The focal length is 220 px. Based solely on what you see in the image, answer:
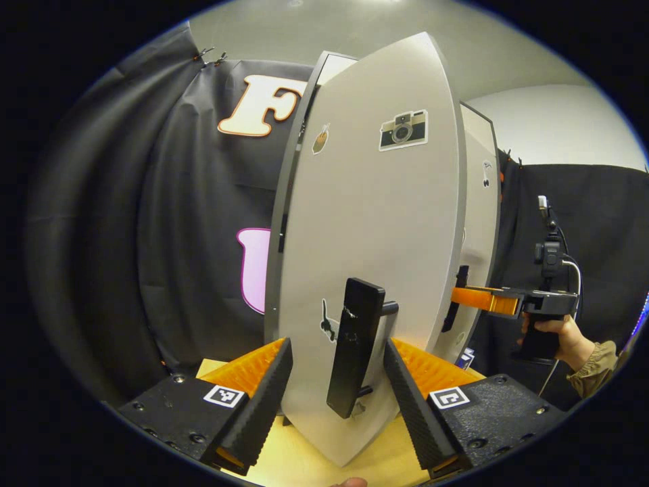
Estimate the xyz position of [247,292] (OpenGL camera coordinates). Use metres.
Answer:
(-0.233, -0.165, -0.607)

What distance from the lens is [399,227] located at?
143mm

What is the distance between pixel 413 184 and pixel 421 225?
34 mm

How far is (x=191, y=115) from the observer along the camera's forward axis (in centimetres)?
46.1

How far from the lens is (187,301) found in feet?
1.836

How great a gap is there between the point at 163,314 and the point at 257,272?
0.383 metres

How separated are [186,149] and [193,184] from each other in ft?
0.434

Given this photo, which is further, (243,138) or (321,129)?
(243,138)

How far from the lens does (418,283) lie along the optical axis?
12.5cm

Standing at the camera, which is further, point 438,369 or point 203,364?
point 203,364

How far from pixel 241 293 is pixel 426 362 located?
1.973 ft

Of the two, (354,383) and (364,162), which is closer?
(354,383)

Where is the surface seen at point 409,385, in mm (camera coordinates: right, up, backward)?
(38, -76, -75)

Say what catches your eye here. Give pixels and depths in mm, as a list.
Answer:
- sticker-covered cabinet [375, 223]: 163 mm

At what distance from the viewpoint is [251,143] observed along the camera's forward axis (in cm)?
54.7

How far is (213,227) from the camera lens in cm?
55.9

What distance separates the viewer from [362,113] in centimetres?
18.7

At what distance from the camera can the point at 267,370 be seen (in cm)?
9.4
